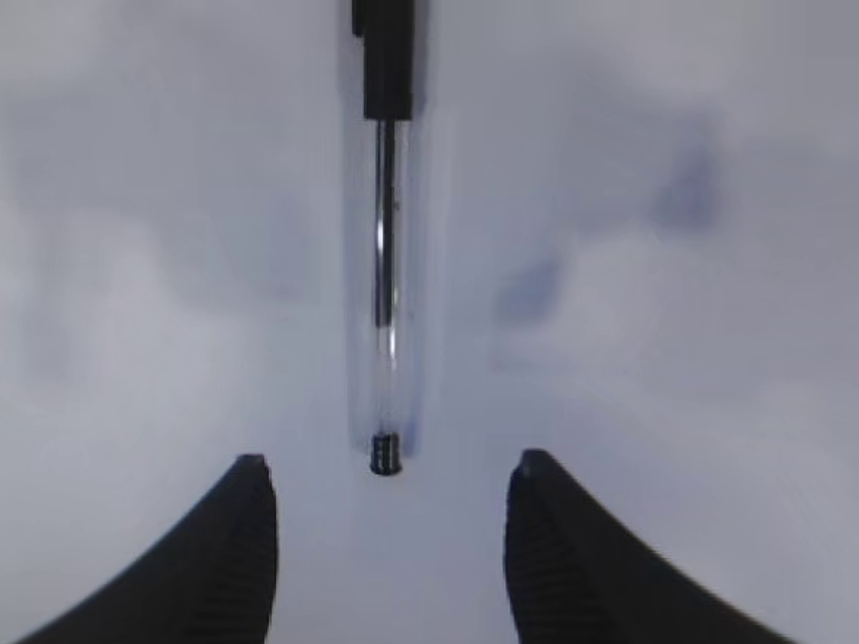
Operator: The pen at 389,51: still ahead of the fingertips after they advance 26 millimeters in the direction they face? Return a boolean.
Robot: true
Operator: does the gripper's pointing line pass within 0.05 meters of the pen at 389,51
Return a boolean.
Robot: false
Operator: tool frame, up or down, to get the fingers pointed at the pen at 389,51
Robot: up
